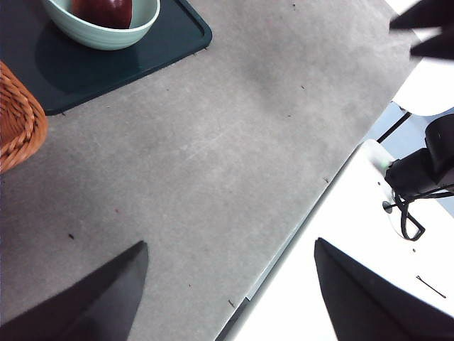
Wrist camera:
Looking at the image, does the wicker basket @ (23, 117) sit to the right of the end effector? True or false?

false

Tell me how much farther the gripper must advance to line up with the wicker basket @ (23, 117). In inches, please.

5.3 in from the fingertips.

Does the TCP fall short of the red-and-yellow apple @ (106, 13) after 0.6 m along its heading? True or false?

false

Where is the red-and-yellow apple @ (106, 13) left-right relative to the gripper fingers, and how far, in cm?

Probably 13.1 cm left.

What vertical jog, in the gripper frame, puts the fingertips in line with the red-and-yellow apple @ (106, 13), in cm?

It's 10.6 cm up.

